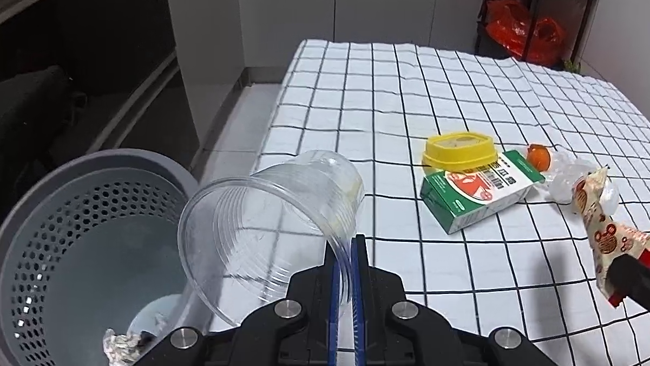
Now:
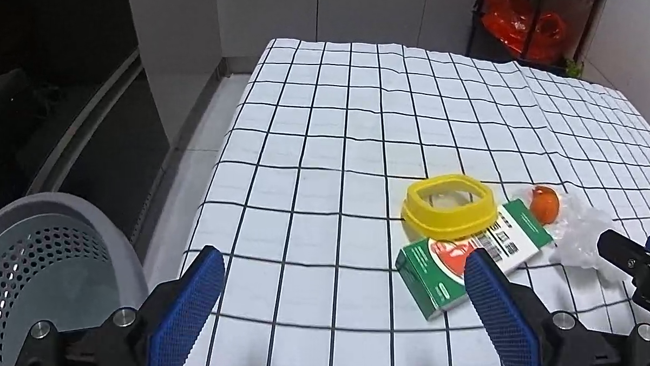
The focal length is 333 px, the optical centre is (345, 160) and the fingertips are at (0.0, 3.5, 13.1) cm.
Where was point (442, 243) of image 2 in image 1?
[455, 174]
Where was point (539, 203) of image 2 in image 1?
[534, 156]
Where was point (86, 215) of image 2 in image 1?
[160, 163]
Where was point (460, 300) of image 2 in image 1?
[473, 215]
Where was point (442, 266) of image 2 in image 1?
[457, 189]
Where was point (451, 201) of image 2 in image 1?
[461, 143]
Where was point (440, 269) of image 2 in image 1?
[456, 191]
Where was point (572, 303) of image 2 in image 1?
[567, 232]
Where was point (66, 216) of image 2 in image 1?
[132, 169]
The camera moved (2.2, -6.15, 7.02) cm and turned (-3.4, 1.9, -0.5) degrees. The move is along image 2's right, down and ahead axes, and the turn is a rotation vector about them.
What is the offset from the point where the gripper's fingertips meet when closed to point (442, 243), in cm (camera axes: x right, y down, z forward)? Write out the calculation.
Same point in image 1: (455, 174)
Lens distortion: small
Without the rotation = (455, 174) rotated by (3.4, -1.9, 0.5) degrees = (443, 155)
Shift in y = 155 - 243 = -88 px
Pixels from centre = 155 - 160 = -5 px
Depth = (focal length × move down - pixels from centre × move ahead) / shift = (333 × (-6.15) - (-5) × 7.02) / (-88) = (-2047.95 - (-35.1)) / (-88) = -2012.85 / (-88) = 22.9 cm
Right of the camera ≈ 7.0 cm
Down from the camera ≈ 6.0 cm
From the fingertips = (right, down, depth) - fingertips = (7.0, 6.0, 22.9) - (0.0, 3.5, 13.1) = (7.0, 2.5, 9.8) cm
Between the fingers? no
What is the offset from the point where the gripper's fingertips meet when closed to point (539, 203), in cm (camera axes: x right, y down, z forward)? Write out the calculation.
Same point in image 1: (534, 156)
Lens distortion: too large to triangulate
Depth by eye ≈ 26.0 cm
Right of the camera ≈ 17.4 cm
Down from the camera ≈ 3.9 cm
From the fingertips = (right, down, depth) - fingertips = (17.4, 3.9, 26.0) - (0.0, 3.5, 13.1) = (17.4, 0.4, 12.9) cm
Between the fingers? no
